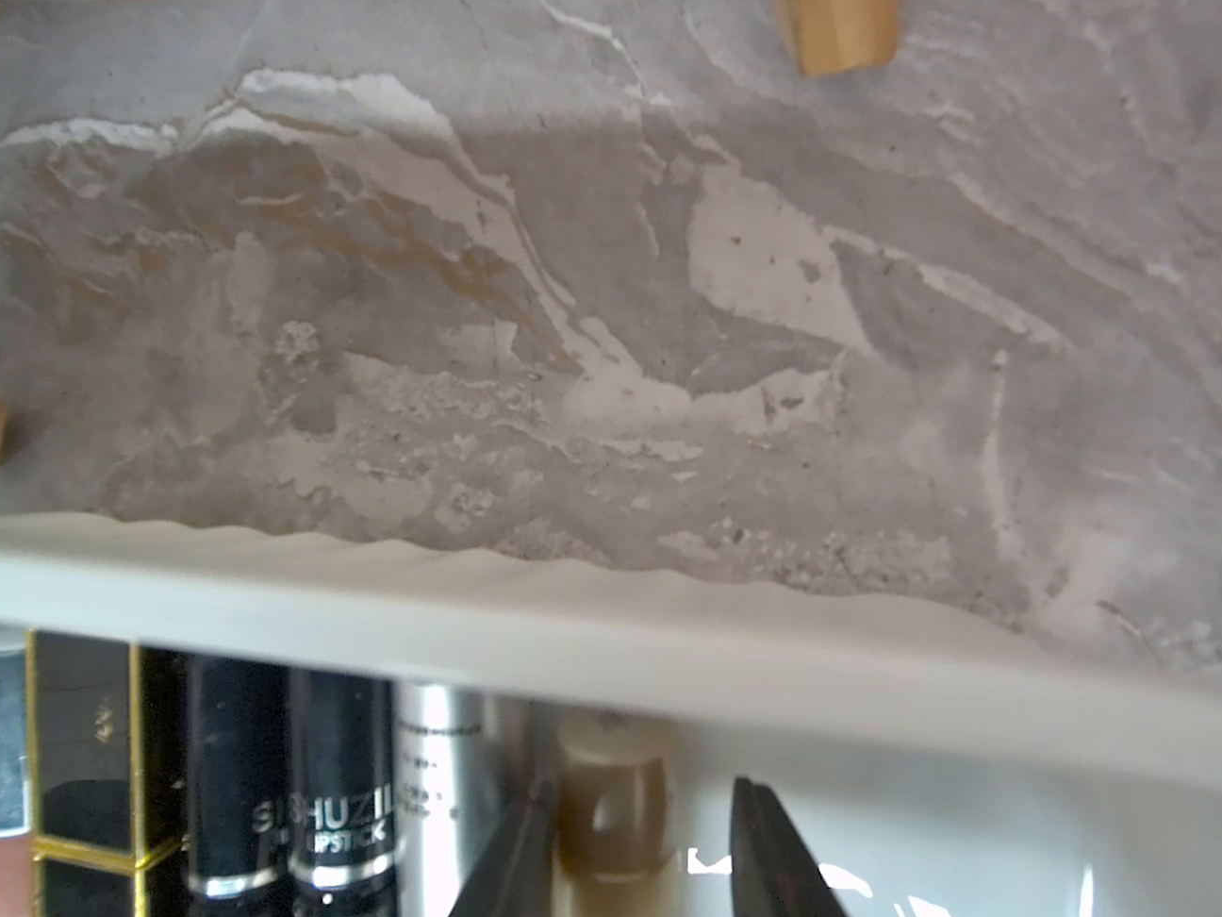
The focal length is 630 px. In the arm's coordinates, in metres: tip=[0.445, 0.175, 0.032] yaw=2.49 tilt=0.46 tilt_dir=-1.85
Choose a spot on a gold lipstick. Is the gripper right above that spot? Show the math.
Gold lipstick: at (612, 847)
Going straight down, the gripper lands at: (683, 831)
Error right in the picture ≈ -0.009 m
Error up in the picture ≈ 0.001 m
Picture right, in the arm's axes = (cos(yaw), sin(yaw)) = (cos(2.49), sin(2.49)) = (-0.795, 0.606)
Picture up, in the arm's axes = (-sin(yaw), cos(yaw)) = (-0.606, -0.795)
Move = error right × picture right + error up × picture up = -0.009 × (-0.795, 0.606) + 0.001 × (-0.606, -0.795) = (0.007, -0.006) m
Goal = tip + move = (0.445, 0.175) + (0.007, -0.006) = (0.452, 0.169) m
Distance to move = √(0.007² + (-0.006)²) = 0.009 m
Lined up (within 0.02 m)? 0.009 < 0.02, so yes
